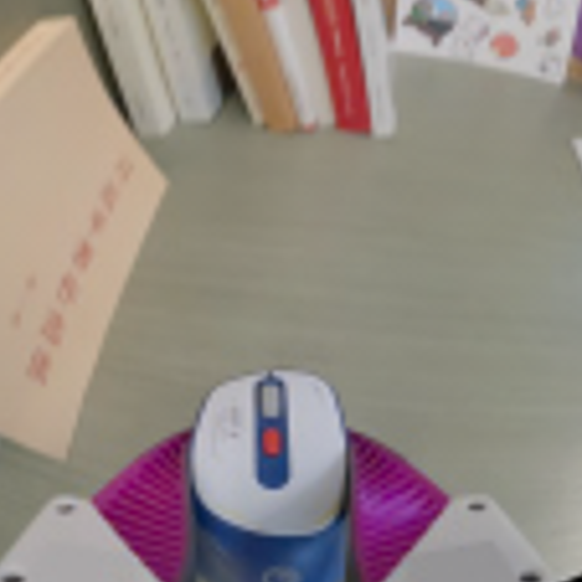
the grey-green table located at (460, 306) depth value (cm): 27.1
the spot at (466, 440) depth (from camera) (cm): 22.8
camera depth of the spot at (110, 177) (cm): 26.5
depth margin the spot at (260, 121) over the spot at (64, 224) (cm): 12.1
